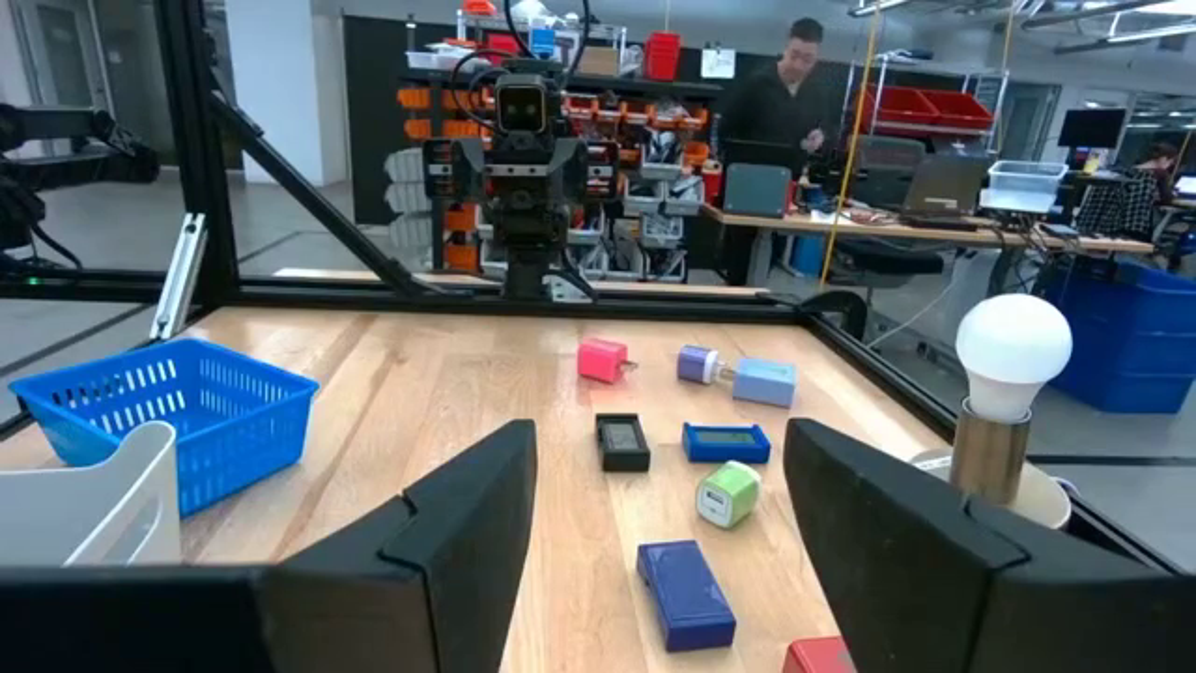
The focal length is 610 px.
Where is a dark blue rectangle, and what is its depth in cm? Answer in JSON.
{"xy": [696, 615], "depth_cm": 28.6}
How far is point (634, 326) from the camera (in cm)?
74.1
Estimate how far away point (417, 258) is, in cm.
277.1
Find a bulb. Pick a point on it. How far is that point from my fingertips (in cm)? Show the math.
Where the fingertips would meet: at (660, 440), depth: about 10.9 cm
Bulb: at (1015, 333), depth: about 34.3 cm
Ahead = object depth - fingertip depth = 34.3 - 10.9 = 23.4 cm
Right of the fingertips: about 22.6 cm
Down from the fingertips: about -2.0 cm
Straight-line distance = sqrt(ahead^2 + right^2 + down^2) = sqrt(23.4^2 + 22.6^2 + (-2.0)^2) = 32.6 cm
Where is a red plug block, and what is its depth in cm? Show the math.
Position in the image: (600, 354)
Edge pixels: (577, 355), (625, 365)
Size in the image = sqrt((625 - 577)^2 + (365 - 355)^2) = 49 px
Real size: about 4.6 cm
Distance = focal length * real size / size in the image = 610 * 4.6 / 49 = 57.3 cm
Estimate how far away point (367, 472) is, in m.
0.410
